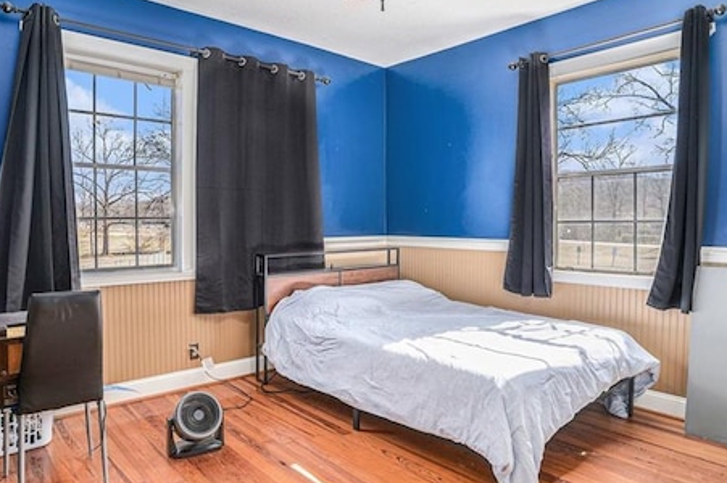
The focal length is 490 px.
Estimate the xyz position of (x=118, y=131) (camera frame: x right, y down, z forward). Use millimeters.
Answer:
(-1658, -746, 3159)

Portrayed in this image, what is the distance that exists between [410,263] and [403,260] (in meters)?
0.10

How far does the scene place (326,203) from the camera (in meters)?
4.33

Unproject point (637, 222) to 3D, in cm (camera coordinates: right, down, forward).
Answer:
(178, -13, 345)

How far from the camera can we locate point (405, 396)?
8.31ft

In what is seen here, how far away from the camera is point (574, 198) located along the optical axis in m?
3.73

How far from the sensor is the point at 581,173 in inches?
145

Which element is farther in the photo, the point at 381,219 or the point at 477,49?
the point at 381,219

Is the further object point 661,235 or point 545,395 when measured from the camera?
point 661,235

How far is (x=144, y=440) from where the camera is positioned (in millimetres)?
2642

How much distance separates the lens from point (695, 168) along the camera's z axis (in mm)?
2985

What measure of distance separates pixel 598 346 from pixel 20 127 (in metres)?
3.35

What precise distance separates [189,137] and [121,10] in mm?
913

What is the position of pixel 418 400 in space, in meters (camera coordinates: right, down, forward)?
(0.25, 0.77, 2.47)

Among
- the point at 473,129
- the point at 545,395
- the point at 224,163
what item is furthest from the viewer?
the point at 473,129

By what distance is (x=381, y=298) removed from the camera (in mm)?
3665

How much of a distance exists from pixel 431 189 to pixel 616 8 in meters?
1.85

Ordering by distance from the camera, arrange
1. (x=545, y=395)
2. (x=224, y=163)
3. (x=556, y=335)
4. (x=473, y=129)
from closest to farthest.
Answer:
(x=545, y=395) < (x=556, y=335) < (x=224, y=163) < (x=473, y=129)

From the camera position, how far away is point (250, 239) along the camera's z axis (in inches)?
144

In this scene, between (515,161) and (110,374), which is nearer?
(110,374)

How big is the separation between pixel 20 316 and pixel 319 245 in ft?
7.49

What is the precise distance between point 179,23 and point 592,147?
303cm

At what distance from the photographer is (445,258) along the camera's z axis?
4.38m
